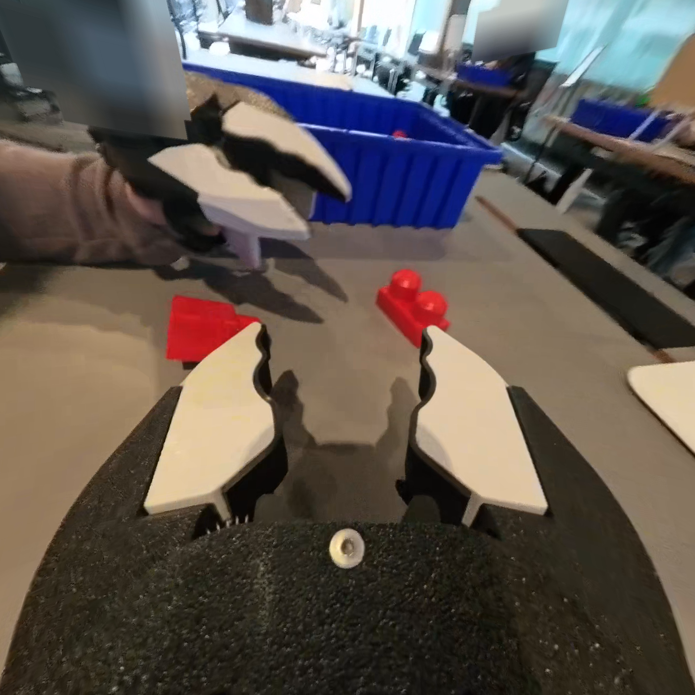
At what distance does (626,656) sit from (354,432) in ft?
0.504

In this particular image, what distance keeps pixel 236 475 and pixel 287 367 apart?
154 millimetres

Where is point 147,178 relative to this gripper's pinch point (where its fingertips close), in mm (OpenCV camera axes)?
(-100, -75, 4)

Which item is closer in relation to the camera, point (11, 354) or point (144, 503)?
point (144, 503)

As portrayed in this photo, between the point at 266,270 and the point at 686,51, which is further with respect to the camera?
the point at 686,51

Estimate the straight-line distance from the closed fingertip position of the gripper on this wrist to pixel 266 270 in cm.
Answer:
18.0

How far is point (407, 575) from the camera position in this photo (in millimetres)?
45

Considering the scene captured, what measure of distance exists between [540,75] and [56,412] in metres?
4.435

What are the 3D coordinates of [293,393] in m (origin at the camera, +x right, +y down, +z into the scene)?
(-0.037, 0.032, 0.202)

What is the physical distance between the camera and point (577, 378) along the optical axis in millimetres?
257

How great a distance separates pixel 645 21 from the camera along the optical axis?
299.9 cm

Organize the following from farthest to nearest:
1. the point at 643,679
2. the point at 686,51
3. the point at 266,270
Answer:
the point at 686,51 > the point at 266,270 > the point at 643,679

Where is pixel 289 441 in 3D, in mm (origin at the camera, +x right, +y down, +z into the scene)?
(-36, 58, 179)

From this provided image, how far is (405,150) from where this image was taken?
31.6cm

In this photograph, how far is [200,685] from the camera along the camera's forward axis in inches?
1.42

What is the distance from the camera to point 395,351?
0.244 metres

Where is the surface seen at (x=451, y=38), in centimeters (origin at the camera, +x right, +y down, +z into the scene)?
(95.4, -283.1, 267.2)

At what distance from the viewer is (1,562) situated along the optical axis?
0.408ft

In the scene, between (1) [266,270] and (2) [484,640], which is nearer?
(2) [484,640]

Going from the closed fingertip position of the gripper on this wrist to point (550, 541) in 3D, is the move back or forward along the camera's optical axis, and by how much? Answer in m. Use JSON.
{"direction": "back", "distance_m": 0.090}

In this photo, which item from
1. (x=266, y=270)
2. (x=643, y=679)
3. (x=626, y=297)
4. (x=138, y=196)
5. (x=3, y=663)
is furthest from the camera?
(x=626, y=297)

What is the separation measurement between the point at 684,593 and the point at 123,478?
10.62 inches

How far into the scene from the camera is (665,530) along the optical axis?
179 mm

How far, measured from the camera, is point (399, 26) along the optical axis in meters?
4.449

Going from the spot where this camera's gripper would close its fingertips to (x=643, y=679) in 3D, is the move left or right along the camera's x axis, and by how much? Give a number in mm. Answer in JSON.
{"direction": "right", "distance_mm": 40}

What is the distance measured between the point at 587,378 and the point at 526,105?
4067 millimetres

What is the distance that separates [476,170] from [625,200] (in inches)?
76.72
